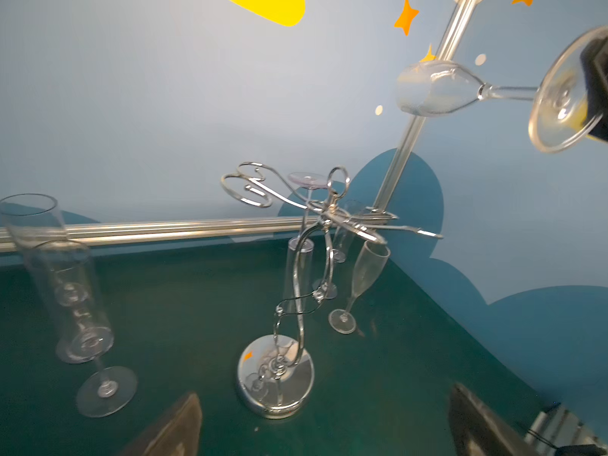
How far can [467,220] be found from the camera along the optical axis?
713 millimetres

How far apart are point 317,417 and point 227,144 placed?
0.55m

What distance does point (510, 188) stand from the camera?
62.8 centimetres

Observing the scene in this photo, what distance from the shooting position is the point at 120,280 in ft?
1.75

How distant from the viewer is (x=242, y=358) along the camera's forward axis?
441 mm

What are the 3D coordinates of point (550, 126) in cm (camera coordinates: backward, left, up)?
(-17.5, -17.3, 6.6)

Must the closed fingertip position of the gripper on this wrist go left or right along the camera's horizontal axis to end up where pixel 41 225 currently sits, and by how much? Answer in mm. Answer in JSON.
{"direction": "left", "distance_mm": 294}

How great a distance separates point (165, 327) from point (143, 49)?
441mm

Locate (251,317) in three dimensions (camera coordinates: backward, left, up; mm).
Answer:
(-537, 110, -180)

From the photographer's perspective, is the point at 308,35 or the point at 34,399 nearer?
the point at 34,399

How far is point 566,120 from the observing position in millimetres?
176

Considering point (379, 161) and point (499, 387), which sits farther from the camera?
point (379, 161)

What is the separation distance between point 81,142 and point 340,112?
1.792 feet

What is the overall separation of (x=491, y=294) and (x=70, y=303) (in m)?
0.85

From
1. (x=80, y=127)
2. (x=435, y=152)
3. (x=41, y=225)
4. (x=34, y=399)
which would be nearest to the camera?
(x=41, y=225)

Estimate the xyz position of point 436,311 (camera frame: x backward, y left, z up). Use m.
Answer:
(-0.706, -0.392, -0.230)

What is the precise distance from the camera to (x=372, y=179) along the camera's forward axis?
0.90 metres

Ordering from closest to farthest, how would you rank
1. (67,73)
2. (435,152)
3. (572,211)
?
1. (67,73)
2. (572,211)
3. (435,152)

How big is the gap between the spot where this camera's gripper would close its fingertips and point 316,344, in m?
0.46

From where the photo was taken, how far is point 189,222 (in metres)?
0.63

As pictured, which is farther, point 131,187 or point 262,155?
point 262,155

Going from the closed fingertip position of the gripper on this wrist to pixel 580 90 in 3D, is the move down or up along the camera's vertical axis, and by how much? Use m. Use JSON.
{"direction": "up", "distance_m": 0.146}

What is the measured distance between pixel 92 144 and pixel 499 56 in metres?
0.92

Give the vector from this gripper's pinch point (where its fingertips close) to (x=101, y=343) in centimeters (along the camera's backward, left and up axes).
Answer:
(-22.9, 25.1, -7.2)

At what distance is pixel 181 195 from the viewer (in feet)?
2.02

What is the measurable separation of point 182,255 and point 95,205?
0.18 m

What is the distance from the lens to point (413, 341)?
0.59 meters
